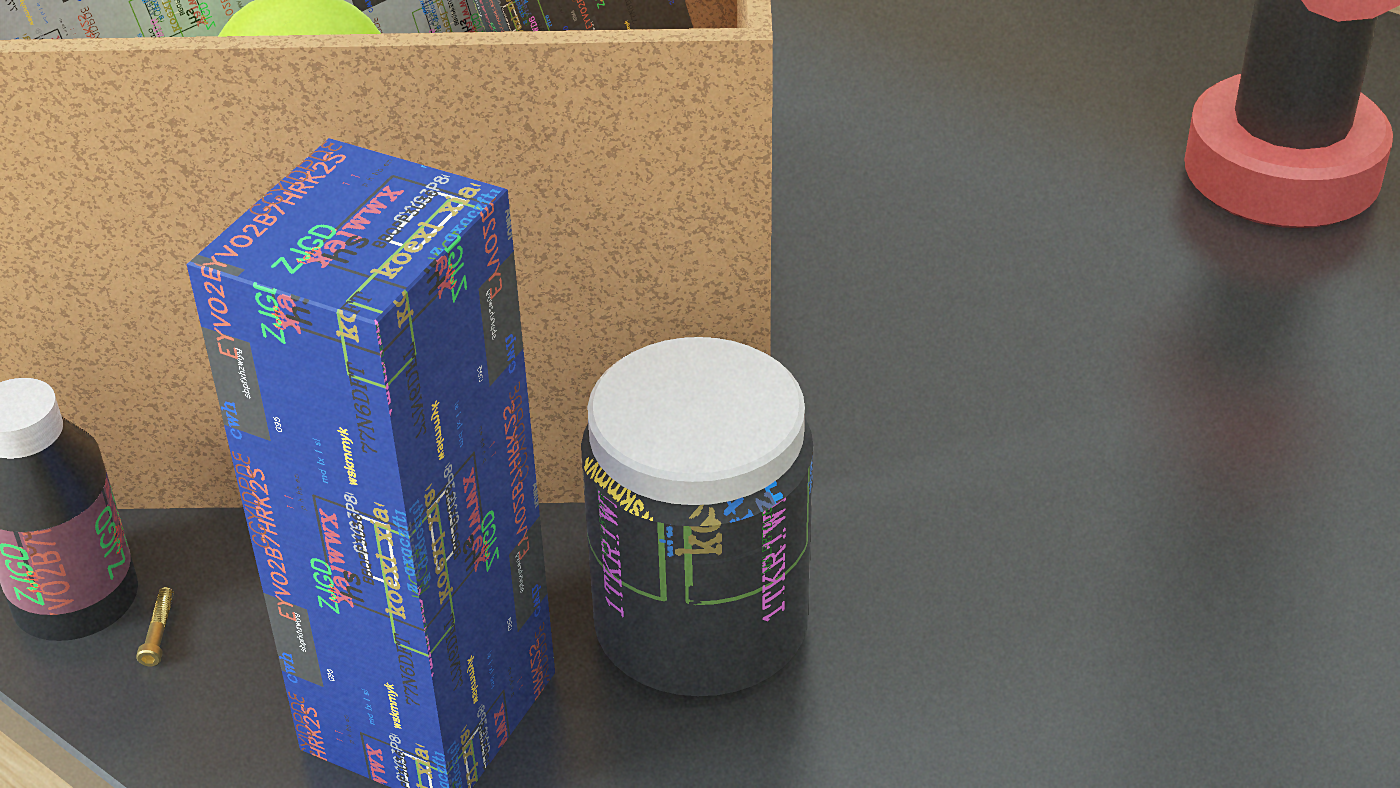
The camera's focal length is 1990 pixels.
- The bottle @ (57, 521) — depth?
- The z-distance from the camera to the bottle @ (57, 521) is 29.0 inches.
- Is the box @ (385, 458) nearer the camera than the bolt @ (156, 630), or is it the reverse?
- Between the box @ (385, 458) and the bolt @ (156, 630), the one that comes first in depth is the box.
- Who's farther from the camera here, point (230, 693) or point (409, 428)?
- Measured from the camera, the farther of point (230, 693) and point (409, 428) is point (230, 693).
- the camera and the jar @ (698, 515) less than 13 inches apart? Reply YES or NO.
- NO
